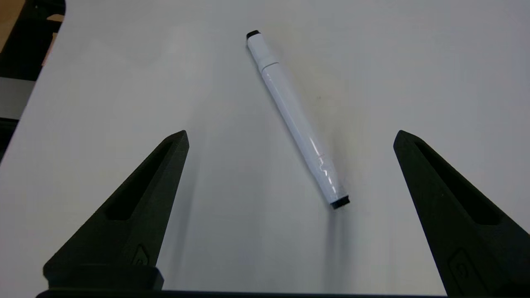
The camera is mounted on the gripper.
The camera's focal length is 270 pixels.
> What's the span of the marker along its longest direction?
16 cm.
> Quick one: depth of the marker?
21 cm.
